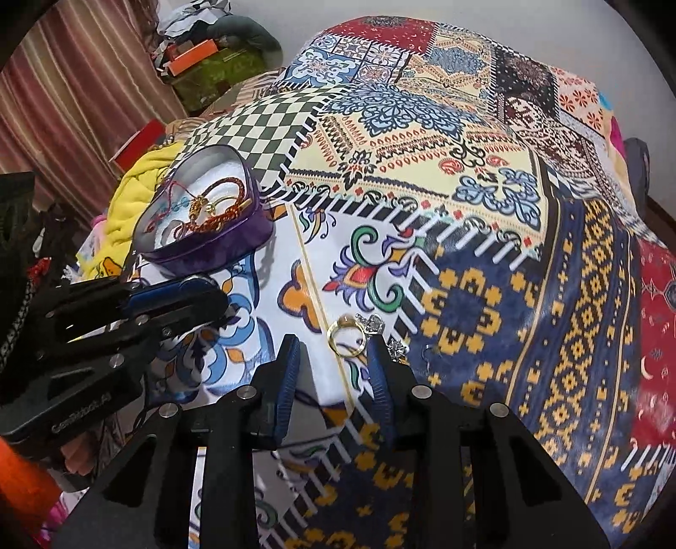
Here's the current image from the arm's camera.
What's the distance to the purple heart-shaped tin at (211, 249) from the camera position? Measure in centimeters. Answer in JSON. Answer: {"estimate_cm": 14.0}
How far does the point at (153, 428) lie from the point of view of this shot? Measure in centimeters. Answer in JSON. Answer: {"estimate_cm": 5.1}
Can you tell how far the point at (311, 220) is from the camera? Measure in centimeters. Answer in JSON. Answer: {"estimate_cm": 15.7}
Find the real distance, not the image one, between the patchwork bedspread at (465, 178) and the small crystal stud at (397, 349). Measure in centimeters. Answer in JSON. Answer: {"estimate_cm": 10.0}
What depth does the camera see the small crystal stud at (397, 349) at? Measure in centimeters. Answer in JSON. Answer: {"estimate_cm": 11.8}
